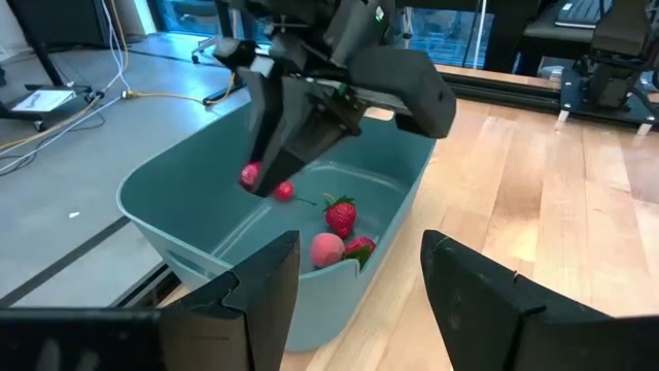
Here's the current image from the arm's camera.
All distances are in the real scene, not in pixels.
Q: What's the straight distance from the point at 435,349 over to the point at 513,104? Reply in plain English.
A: The direct distance between the point at 435,349 and the point at 513,104 works out to 49.2cm.
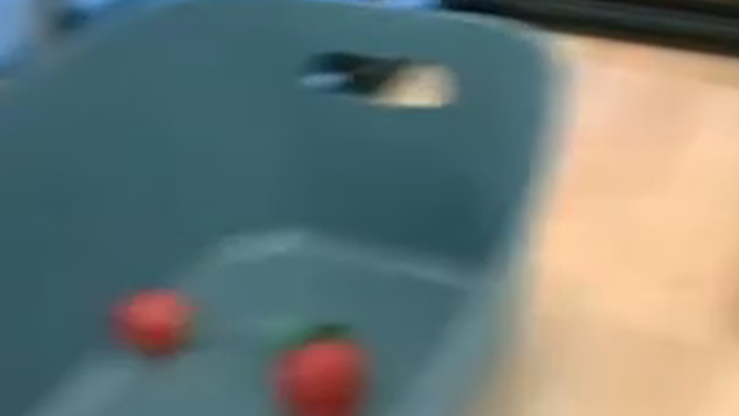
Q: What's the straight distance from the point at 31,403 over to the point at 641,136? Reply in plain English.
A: The direct distance between the point at 31,403 and the point at 641,136 works out to 35.4cm.
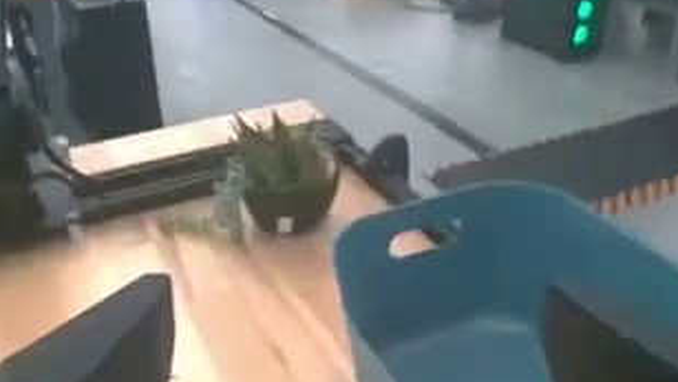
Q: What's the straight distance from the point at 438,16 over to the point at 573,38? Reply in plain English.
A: The direct distance between the point at 438,16 and the point at 573,38 works out to 92.1cm.
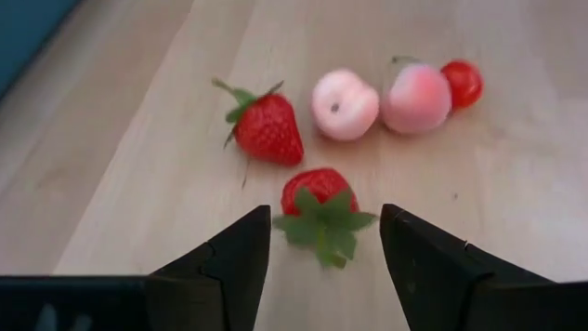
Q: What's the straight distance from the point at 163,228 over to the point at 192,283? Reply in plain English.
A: The direct distance between the point at 163,228 and the point at 192,283 works out to 9.7cm.
